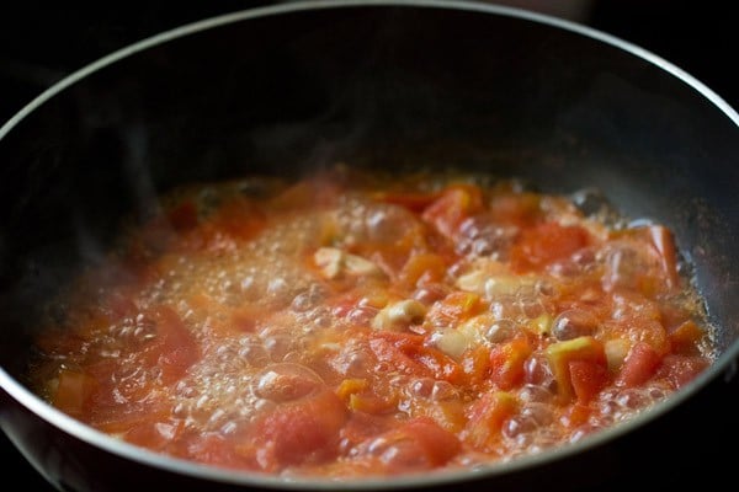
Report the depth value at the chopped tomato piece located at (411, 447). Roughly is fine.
13 inches
